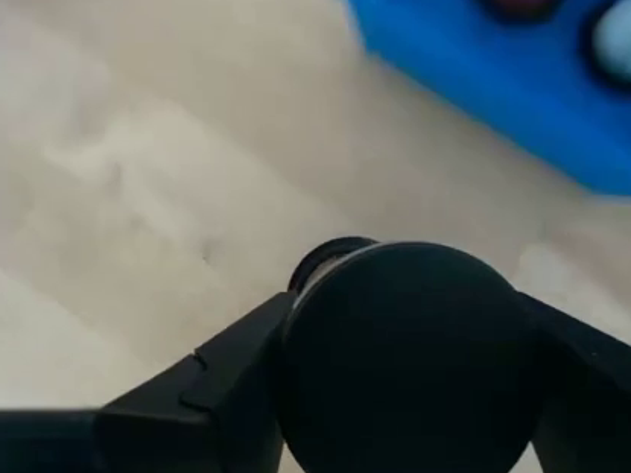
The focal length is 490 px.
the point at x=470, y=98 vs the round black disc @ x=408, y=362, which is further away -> Probably the point at x=470, y=98.
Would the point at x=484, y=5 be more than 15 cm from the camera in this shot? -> yes
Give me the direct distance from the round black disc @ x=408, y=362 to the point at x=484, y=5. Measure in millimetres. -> About 185 mm apart.
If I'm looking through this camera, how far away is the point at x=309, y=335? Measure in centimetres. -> Roughly 8.3 cm.
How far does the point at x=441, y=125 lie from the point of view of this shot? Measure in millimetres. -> 206 mm.
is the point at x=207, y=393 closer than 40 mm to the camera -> no
